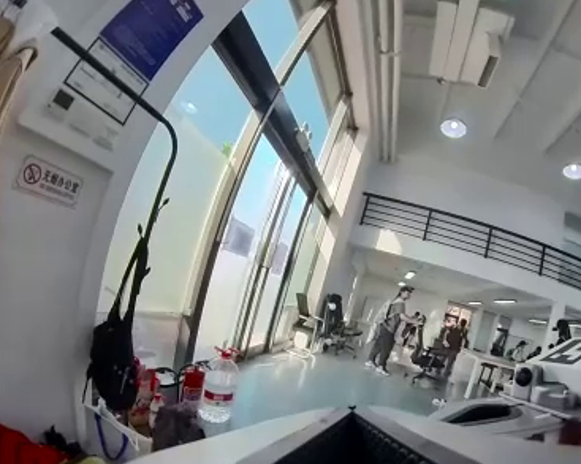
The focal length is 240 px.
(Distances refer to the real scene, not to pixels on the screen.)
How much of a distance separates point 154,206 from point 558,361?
3.857 feet

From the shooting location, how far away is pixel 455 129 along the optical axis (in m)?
4.331

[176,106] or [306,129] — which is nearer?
[176,106]

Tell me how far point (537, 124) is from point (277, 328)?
7011 millimetres

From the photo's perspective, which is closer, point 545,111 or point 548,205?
point 545,111

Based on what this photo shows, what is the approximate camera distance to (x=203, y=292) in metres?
1.974

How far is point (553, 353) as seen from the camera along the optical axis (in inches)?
4.49

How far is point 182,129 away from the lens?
1.671 m

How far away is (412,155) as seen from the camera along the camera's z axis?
18.027 ft

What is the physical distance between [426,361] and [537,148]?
610.5 centimetres

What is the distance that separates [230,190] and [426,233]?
4555 mm

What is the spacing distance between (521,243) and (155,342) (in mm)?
6925

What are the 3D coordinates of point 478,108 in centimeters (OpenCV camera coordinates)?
(384.5, -300.6, 416.1)

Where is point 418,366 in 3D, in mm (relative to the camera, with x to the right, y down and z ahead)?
(2531, 2675, 3806)

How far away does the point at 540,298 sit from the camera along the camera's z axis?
3.588m

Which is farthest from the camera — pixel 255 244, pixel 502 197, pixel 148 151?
pixel 502 197

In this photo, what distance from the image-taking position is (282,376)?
2.581 m

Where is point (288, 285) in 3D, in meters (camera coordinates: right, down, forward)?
(-0.040, 0.813, 3.635)

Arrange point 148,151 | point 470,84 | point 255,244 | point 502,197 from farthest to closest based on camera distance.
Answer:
point 502,197 > point 470,84 > point 255,244 > point 148,151

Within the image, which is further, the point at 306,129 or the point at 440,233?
the point at 440,233

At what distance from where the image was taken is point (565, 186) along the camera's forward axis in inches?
148.59

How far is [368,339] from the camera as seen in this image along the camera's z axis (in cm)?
469.2

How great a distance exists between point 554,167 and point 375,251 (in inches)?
214.31
